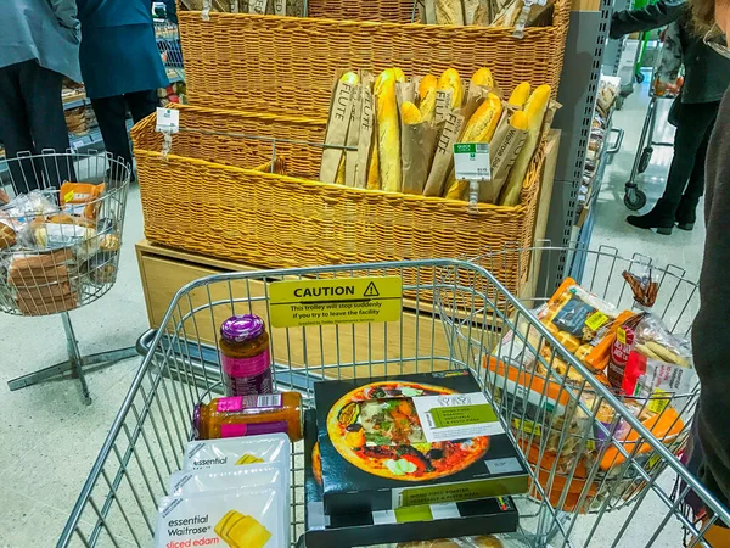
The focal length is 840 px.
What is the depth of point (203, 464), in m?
1.219
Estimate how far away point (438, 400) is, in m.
1.326
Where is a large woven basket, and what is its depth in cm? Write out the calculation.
Location: (303, 206)
Edge pixels: (139, 177), (529, 242)
Size in the image = √((529 - 139)² + (242 - 177)²) = 395 px
Actual size ≈ 109.5 cm
Depth = focal length × actual size / size in the image = 840 × 109.5 / 395 = 232.9 cm
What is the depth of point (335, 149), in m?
2.295
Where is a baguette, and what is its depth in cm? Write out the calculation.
Location: (528, 145)
Edge pixels: (509, 205), (545, 85)
Size in the image = √((545 - 509)² + (205 - 85)²) = 125 px
Actual size ≈ 30.5 cm
Depth = focal length × actual size / size in the image = 840 × 30.5 / 125 = 205.0 cm
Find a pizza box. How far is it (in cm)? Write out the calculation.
Location: (411, 442)
Edge pixels: (319, 437), (521, 454)
Size in the image = √((521 - 319)² + (454 - 437)²) = 203 px
Actual size ≈ 30.5 cm
Depth = focal length × actual size / size in the image = 840 × 30.5 / 203 = 126.2 cm
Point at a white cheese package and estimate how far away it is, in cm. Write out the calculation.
Location: (239, 452)
Edge pixels: (185, 456), (290, 447)
Size in the image = √((290 - 185)² + (456 - 447)²) = 105 px
Actual size ≈ 15.6 cm
Depth = focal length × actual size / size in the image = 840 × 15.6 / 105 = 124.8 cm
